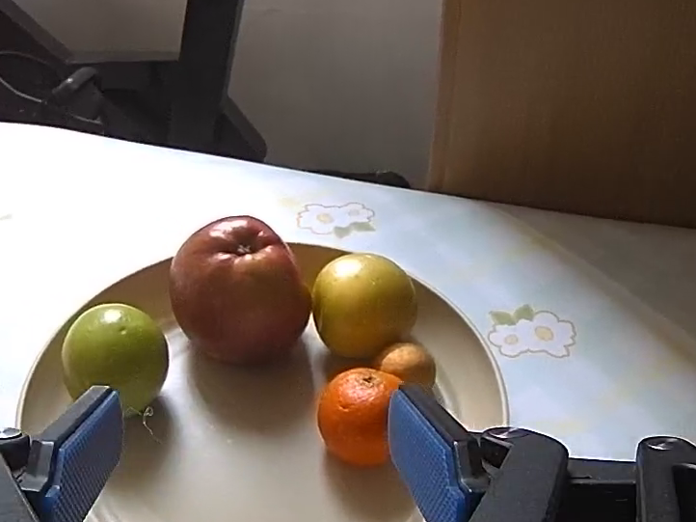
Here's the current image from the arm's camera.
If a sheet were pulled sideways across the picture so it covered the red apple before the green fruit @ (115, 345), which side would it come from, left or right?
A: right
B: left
A: right
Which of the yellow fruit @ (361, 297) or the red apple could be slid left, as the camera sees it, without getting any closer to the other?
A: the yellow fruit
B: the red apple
B: the red apple
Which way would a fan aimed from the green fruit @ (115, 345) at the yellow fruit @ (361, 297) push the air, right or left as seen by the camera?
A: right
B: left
A: right
